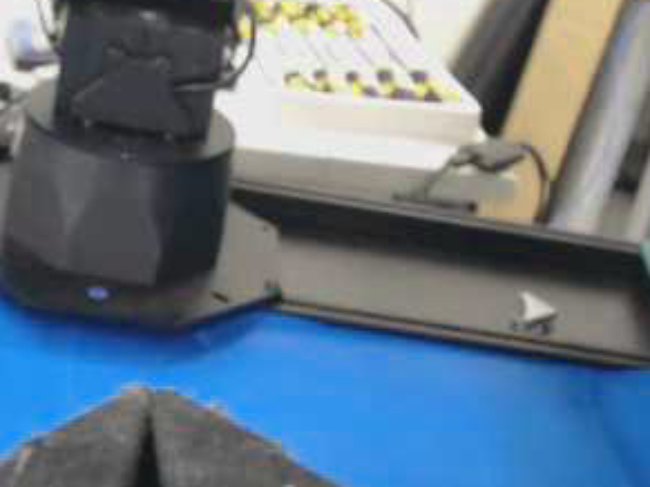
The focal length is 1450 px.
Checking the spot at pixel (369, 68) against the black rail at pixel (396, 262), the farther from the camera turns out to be the spot at pixel (369, 68).
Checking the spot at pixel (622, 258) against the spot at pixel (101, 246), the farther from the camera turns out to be the spot at pixel (622, 258).
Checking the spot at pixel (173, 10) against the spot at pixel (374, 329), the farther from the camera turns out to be the spot at pixel (374, 329).
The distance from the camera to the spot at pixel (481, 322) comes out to 0.86 m.
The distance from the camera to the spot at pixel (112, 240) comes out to 0.76 m.
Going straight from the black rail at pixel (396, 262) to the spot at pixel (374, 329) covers 0.10 m.
